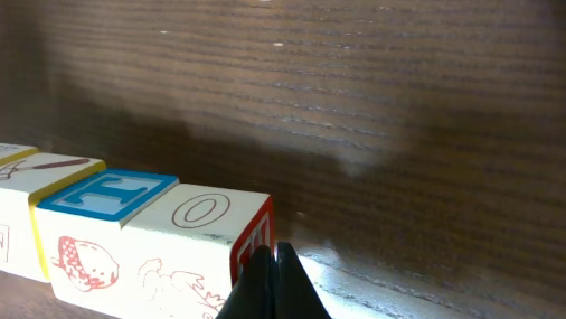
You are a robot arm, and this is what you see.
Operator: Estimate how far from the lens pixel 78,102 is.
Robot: 163 millimetres
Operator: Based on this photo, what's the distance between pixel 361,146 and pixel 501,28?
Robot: 51 millimetres
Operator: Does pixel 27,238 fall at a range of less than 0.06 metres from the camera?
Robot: No
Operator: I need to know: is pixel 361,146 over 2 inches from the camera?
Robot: Yes
